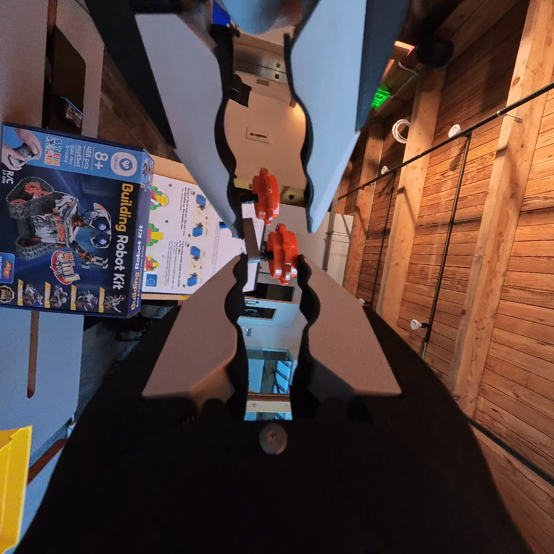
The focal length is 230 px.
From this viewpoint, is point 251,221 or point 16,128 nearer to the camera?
point 251,221

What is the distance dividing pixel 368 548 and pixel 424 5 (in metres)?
3.911

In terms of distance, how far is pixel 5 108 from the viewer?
39.5cm

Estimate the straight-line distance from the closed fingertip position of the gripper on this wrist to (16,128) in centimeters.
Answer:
56.0

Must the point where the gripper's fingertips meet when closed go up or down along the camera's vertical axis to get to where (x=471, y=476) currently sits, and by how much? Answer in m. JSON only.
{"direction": "down", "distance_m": 0.054}

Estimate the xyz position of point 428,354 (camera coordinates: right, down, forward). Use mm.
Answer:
(1798, 919, 2767)

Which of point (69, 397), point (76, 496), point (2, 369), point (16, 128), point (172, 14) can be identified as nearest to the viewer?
point (76, 496)

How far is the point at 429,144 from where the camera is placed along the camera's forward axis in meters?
3.085

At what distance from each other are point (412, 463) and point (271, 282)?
478.7 centimetres

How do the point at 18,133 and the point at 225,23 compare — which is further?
the point at 225,23

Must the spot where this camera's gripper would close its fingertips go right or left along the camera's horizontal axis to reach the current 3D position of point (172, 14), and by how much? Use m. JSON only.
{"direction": "left", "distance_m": 0.031}

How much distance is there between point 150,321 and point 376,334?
6.996 feet

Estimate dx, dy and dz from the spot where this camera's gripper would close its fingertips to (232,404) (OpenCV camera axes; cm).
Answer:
(-6.3, 20.0, 18.8)

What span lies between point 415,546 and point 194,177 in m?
0.135

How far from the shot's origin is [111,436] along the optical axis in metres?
0.054

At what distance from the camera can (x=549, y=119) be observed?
189.3 centimetres

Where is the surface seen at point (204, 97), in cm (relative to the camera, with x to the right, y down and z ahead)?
(-2.8, -6.8, 8.9)

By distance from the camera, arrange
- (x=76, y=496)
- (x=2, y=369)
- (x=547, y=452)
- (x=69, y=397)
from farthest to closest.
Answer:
(x=547, y=452), (x=69, y=397), (x=2, y=369), (x=76, y=496)

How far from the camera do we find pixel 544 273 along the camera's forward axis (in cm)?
181.2

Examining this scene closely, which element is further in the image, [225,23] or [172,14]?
[225,23]

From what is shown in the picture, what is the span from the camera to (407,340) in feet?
10.197

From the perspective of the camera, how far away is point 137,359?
72 millimetres

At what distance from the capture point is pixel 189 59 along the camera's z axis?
80 mm

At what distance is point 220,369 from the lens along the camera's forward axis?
6.9cm

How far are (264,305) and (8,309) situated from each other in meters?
4.147

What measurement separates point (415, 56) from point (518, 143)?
193.7 centimetres

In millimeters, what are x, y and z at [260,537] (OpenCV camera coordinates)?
(-3, 43, 38)
